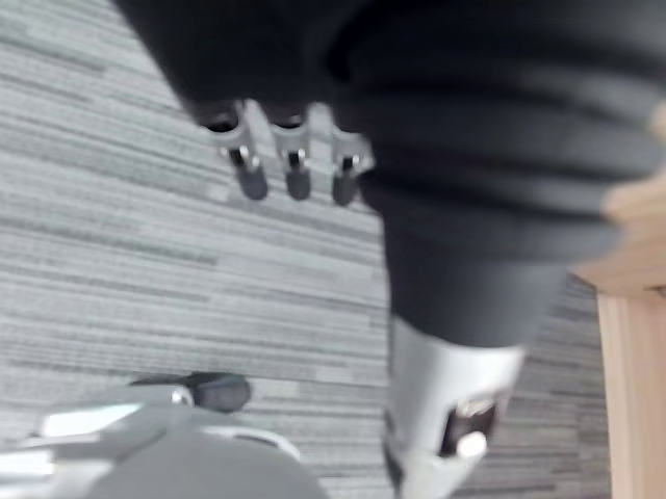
Let me know whether pixel (116, 264) is farther from the camera than 1000 millimetres.
no
Determine whether pixel (177, 272) is located at a distance greater than 300 millimetres from the camera.
yes
How far is pixel (98, 475) from where the picture was taken, in millimetres? A rough figure will do. Don't use digits.
ninety-eight millimetres
Is it the case that pixel (222, 129) lies farther from the camera than pixel (280, 313)?
no
Pixel (616, 319) closer than pixel (172, 458)?
no
How far are pixel (222, 129) and pixel (172, 458) from each other, in millimetres? A rough figure will do. Don't use digits.
one hundred twenty-five millimetres
Tell me the distance between pixel (116, 264) and pixel (280, 313). Report lengths in millimetres. A rough figure will do. Don't use digits.
two hundred ninety-five millimetres
I'm wondering how far pixel (98, 475) is from pixel (616, 319). Report lengths in millimetres. A rough figure will do. Don't use digits.
one thousand one hundred ninety-six millimetres
